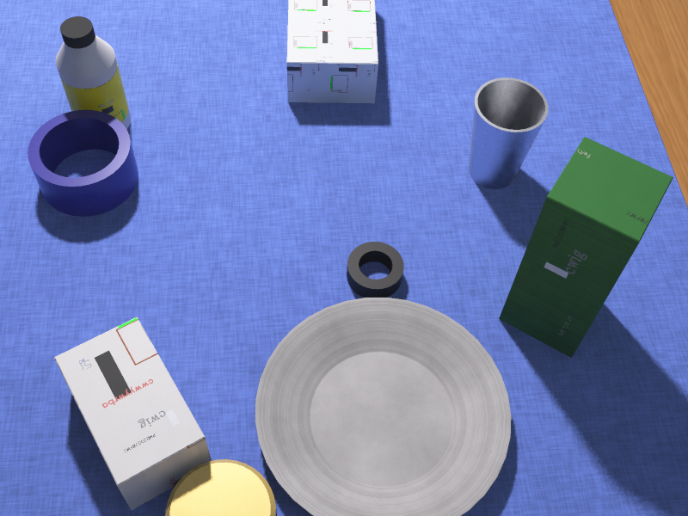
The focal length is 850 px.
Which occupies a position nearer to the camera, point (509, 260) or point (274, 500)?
point (274, 500)

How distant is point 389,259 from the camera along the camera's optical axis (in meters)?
0.804

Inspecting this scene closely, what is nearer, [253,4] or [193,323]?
[193,323]

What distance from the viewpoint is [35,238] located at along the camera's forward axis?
821 millimetres

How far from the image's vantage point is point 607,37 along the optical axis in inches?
39.69

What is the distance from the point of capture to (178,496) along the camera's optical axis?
65.4 centimetres

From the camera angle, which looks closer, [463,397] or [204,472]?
[204,472]

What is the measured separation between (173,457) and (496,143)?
41.3cm

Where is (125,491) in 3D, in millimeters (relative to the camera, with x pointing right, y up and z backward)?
(-167, -178, -645)

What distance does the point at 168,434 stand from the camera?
2.137 ft

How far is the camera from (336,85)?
910mm

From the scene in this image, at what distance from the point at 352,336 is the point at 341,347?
1.4cm

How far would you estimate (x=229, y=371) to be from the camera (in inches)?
29.57

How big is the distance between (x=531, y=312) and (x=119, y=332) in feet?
1.171

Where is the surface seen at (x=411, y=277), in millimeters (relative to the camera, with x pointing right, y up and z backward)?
(65, -19, -813)

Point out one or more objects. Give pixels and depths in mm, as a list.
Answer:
- box (133,412): 660 mm
- cup (499,144): 807 mm
- plate (383,412): 731 mm

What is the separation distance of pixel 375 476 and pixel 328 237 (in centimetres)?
24.5

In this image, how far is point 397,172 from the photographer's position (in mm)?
883
